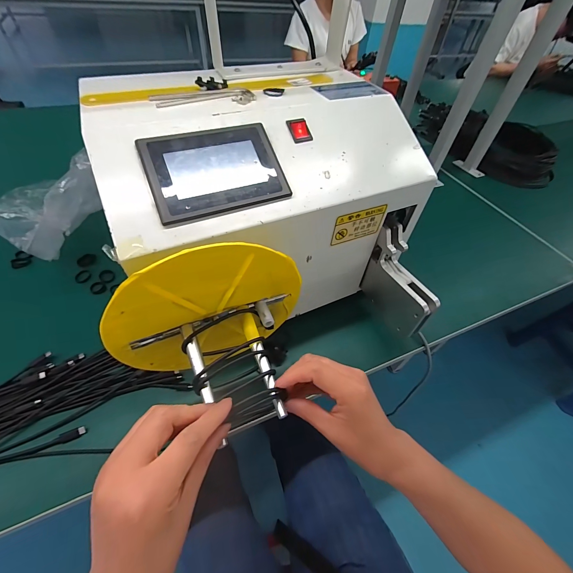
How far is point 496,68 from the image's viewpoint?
1.44m

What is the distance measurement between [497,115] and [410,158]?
1.929 ft

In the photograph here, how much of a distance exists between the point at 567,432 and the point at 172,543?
1.80 meters

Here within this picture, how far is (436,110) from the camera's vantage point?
3.472ft

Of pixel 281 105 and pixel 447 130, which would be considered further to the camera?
pixel 447 130

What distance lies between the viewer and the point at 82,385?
1.326 feet

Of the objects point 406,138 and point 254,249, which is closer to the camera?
point 254,249

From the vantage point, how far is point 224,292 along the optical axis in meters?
0.28

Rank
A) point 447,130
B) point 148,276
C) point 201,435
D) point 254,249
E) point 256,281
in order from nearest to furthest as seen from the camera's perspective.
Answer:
point 201,435 < point 148,276 < point 254,249 < point 256,281 < point 447,130

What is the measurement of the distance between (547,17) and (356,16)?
0.96 m

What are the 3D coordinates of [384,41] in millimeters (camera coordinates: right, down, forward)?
(275, -688, 757)

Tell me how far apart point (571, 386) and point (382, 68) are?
53.03 inches

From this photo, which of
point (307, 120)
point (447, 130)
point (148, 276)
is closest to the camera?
point (148, 276)

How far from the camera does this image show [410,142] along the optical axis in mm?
371

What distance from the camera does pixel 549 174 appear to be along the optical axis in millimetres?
811

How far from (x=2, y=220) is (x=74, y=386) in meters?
0.43

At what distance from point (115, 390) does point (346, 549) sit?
415mm

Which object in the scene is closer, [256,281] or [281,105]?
[256,281]

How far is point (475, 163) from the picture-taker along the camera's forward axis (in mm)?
803

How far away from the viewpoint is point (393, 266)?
428 millimetres

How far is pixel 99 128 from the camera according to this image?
0.934 feet

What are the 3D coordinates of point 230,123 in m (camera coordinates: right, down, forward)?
(-0.064, -0.189, 0.319)

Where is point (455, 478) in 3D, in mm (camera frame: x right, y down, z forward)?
(159, 180, 268)
